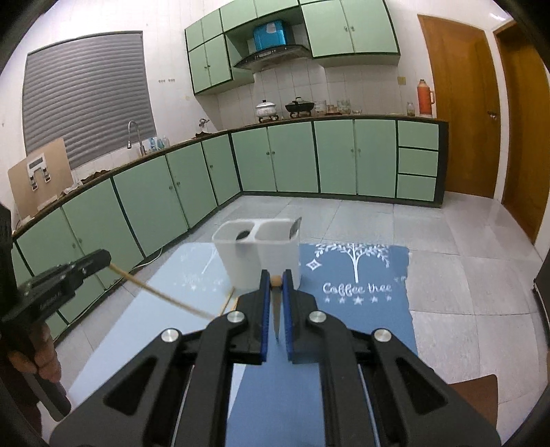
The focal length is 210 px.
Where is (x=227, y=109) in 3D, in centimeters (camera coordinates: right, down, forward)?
(-67.2, -158.4, 254.3)

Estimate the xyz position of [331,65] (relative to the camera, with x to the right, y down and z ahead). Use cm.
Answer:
(57.2, -163.5, 165.2)

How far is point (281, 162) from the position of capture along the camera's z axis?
6.635 ft

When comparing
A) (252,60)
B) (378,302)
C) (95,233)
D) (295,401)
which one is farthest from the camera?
(252,60)

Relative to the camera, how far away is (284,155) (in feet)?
6.444

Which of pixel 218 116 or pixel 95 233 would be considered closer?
pixel 95 233

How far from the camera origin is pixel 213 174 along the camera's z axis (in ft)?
6.511

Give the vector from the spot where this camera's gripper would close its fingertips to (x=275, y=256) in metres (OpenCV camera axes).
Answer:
(-0.002, 0.014, 0.211)

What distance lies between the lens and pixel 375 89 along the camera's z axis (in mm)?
1649

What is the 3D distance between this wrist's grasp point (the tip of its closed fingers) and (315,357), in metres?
0.067

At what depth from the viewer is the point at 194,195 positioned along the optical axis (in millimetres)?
1794

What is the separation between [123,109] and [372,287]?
92.77 inches

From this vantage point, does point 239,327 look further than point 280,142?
No

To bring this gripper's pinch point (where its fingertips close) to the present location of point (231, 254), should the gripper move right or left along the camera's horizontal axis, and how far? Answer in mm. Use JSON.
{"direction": "left", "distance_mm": 79}

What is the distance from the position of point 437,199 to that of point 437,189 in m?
0.094

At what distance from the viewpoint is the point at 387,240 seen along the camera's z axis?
1.266 meters

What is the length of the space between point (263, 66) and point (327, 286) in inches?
95.63

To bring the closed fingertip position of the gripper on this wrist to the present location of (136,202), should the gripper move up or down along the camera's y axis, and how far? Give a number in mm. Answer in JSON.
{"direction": "up", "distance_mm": 201}

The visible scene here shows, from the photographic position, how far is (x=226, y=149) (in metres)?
2.108

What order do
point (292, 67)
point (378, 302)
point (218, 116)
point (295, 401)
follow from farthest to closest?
point (218, 116), point (292, 67), point (378, 302), point (295, 401)

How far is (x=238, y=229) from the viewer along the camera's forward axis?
1.335 feet

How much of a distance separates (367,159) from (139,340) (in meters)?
1.853

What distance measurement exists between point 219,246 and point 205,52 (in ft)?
8.572

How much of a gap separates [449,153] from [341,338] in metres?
2.479

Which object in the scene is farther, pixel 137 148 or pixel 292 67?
pixel 292 67

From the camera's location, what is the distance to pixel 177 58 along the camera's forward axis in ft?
5.794

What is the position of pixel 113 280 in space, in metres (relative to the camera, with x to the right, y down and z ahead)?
(-1.192, 0.411, 1.170)
